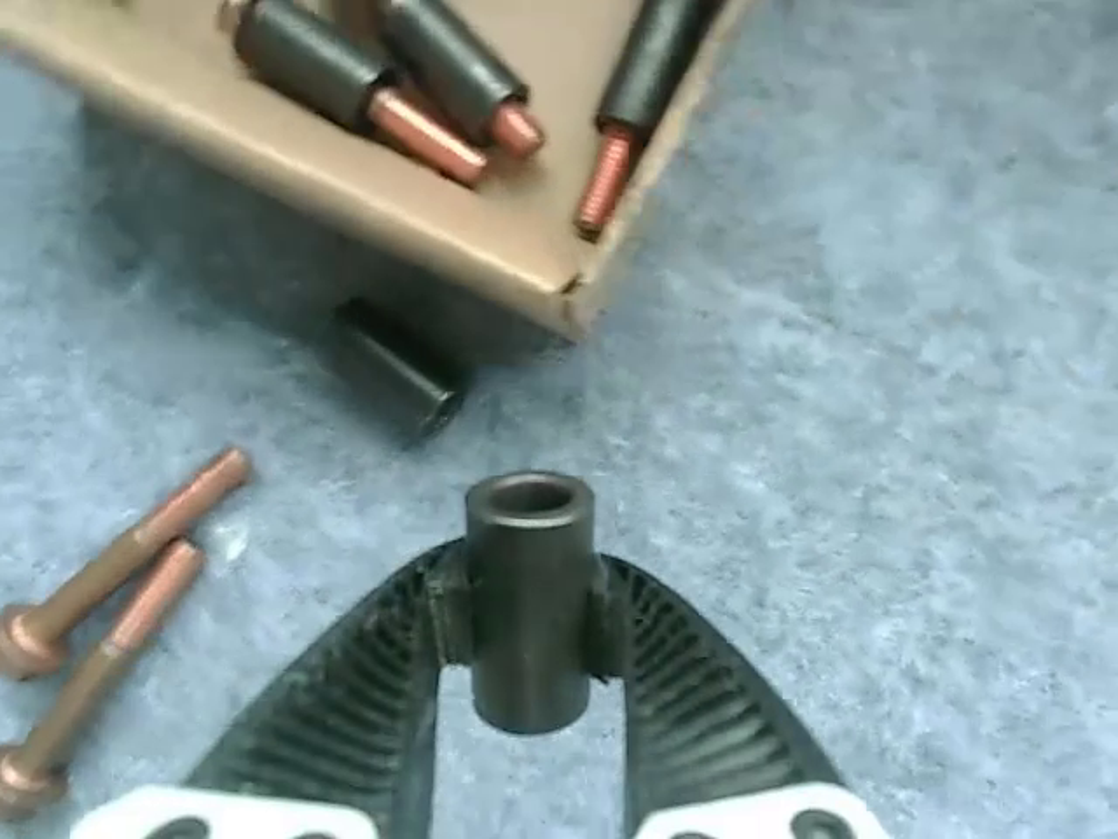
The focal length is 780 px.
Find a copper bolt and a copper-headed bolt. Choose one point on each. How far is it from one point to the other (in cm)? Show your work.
Copper bolt: pixel (32, 630), depth ≈ 19.0 cm
Copper-headed bolt: pixel (619, 140), depth ≈ 18.4 cm
Offset in the image plane ≈ 18.3 cm
Depth offset = 19.0 - 18.4 = 0.6 cm
Total distance = √(offset in the image plane² + depth offset²) = √(18.3² + 0.6²) = 18.3 cm
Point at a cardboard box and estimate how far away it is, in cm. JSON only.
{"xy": [152, 62], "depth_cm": 16.6}
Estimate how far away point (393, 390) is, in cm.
18.3
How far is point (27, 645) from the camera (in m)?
0.19
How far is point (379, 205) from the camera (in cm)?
14.6
